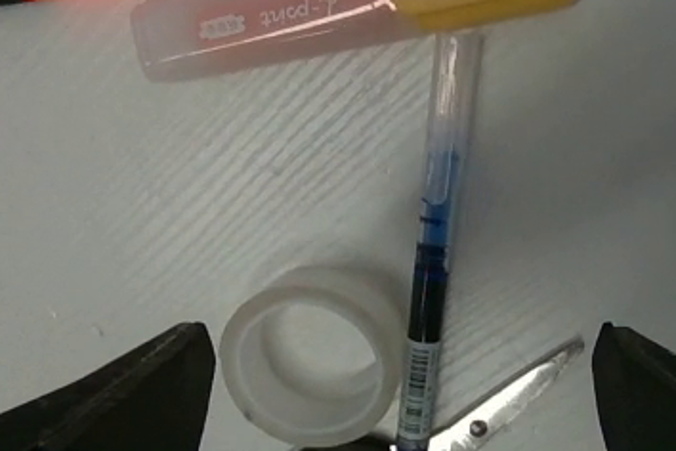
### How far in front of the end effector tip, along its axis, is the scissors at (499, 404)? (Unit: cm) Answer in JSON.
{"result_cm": 2.7}

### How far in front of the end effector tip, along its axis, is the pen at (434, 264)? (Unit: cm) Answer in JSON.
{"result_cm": 4.9}

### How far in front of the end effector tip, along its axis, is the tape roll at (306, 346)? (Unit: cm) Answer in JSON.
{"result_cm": 4.3}

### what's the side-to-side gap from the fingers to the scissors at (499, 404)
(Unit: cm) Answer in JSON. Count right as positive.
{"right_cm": 3.0}

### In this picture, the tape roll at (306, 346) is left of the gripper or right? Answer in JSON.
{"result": "left"}

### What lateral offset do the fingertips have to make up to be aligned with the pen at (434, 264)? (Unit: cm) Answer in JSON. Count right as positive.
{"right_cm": 1.0}

